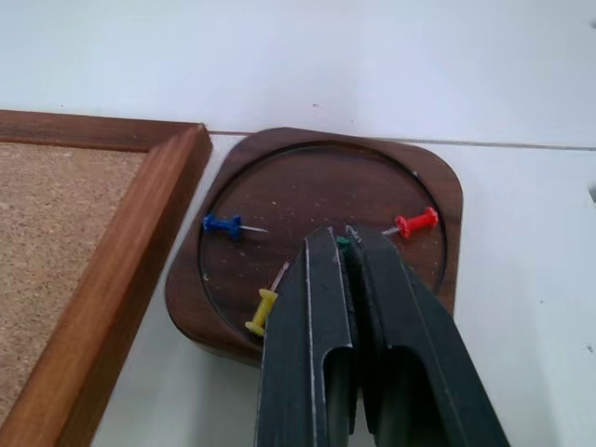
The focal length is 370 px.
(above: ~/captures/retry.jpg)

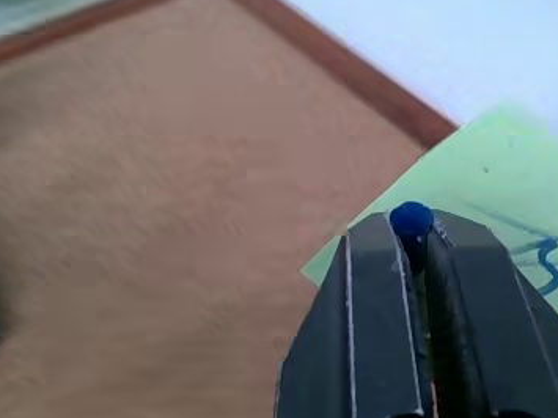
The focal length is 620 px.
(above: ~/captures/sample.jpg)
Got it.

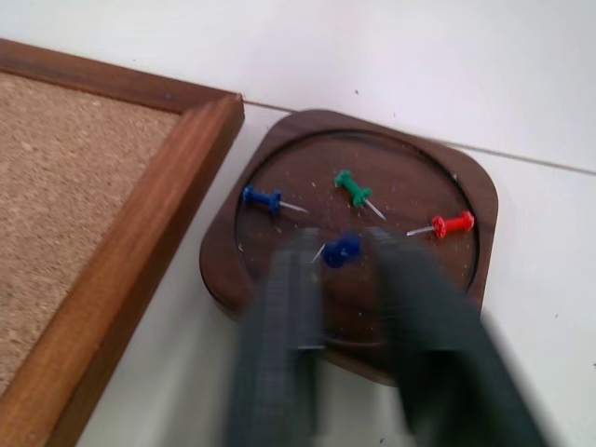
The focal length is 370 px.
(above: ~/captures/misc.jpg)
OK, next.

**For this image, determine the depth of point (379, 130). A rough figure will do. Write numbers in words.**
sixteen centimetres

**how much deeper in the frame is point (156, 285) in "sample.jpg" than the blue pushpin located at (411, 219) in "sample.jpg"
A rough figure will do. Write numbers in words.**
twelve centimetres

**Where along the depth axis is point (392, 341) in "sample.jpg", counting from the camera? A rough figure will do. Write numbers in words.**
six centimetres

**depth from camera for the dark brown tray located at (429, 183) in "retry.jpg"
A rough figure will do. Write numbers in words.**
fourteen centimetres

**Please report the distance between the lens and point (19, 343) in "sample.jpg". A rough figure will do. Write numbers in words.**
twenty centimetres

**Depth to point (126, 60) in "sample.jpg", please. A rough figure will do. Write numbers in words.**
thirty centimetres

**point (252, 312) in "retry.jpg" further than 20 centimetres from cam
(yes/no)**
no

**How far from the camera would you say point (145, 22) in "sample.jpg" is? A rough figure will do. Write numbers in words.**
thirty-two centimetres

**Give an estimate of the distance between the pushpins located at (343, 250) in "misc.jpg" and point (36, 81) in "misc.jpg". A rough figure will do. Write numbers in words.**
sixteen centimetres

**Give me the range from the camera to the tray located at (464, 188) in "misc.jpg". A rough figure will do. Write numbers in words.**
fifteen centimetres

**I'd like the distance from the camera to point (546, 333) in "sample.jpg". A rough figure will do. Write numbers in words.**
six centimetres

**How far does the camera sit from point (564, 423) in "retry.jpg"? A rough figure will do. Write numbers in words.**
ten centimetres

